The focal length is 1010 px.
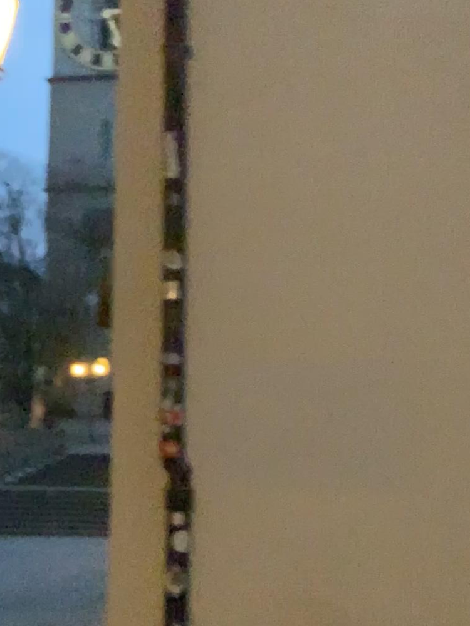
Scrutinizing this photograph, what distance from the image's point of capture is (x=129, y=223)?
4649mm

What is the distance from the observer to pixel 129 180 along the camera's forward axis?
4670 mm

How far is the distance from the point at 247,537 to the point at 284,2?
2466 mm

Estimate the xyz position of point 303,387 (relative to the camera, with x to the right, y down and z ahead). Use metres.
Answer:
(0.31, 0.33, 4.51)

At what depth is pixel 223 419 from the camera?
14.9 ft

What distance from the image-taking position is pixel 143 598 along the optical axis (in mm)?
4464

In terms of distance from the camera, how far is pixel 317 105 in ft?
15.2

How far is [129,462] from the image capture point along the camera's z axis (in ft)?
14.5

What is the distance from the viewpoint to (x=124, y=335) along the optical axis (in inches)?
180

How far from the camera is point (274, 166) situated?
183 inches

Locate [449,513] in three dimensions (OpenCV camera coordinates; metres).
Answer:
(0.93, 0.88, 4.33)

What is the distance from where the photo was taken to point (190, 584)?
4.47m

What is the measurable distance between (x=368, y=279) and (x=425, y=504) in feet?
3.39

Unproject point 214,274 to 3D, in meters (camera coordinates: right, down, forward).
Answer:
(-0.10, -0.18, 4.64)
